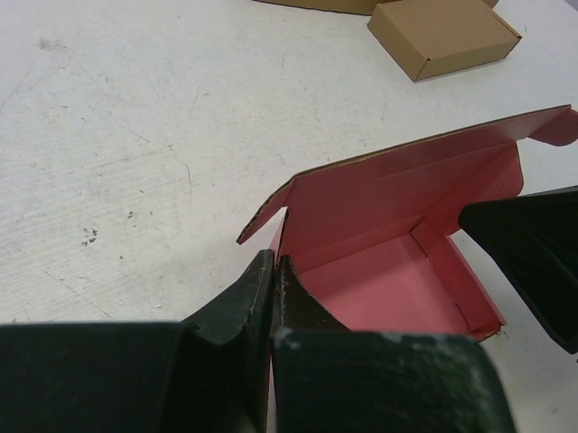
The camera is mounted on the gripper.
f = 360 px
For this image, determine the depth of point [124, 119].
approx. 10.0 inches
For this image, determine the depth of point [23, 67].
approx. 10.3 inches
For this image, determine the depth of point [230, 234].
approx. 8.9 inches
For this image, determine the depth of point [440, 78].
approx. 13.6 inches
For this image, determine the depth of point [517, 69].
approx. 14.9 inches
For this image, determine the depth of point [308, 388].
approx. 1.2 inches
